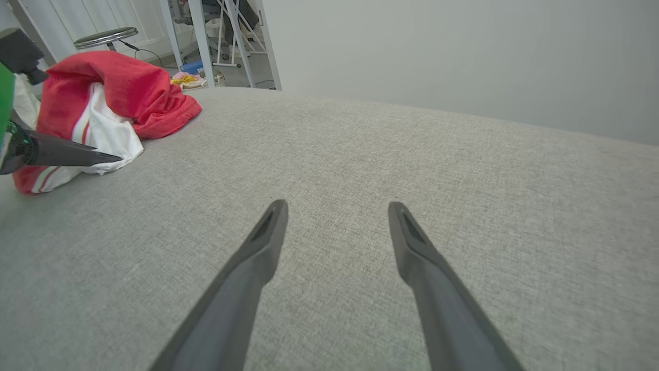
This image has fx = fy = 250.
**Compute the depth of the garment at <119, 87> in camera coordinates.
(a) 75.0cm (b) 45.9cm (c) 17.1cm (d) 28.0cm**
d

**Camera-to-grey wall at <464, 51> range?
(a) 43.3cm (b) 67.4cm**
a

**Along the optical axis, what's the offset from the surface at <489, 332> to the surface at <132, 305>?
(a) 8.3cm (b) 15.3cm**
a

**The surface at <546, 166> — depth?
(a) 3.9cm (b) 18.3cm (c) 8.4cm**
b

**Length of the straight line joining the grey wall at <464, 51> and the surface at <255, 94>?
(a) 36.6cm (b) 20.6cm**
a

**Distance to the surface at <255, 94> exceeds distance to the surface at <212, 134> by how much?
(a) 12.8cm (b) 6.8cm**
a

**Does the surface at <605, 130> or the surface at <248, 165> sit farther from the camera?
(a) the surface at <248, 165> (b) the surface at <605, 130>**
b

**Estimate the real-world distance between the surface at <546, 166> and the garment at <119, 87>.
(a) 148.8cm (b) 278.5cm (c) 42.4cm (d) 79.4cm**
c

